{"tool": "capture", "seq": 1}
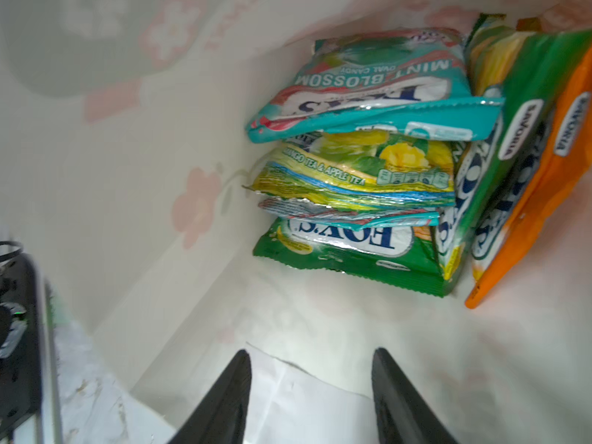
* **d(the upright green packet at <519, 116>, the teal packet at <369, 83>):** 8.1 cm
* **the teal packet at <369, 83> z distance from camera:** 15.3 cm
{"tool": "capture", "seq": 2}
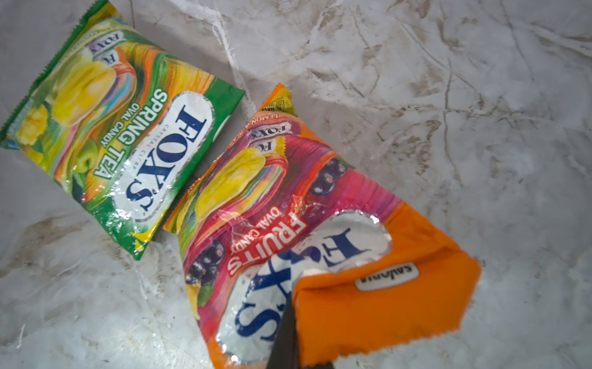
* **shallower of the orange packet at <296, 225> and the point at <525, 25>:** the orange packet at <296, 225>
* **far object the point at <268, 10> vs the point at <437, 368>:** the point at <268, 10>
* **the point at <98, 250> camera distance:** 18.2 cm
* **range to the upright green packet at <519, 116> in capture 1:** 11.5 cm
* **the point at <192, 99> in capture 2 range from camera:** 16.1 cm
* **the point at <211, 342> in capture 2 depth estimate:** 9.2 cm
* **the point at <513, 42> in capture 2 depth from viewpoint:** 17.6 cm
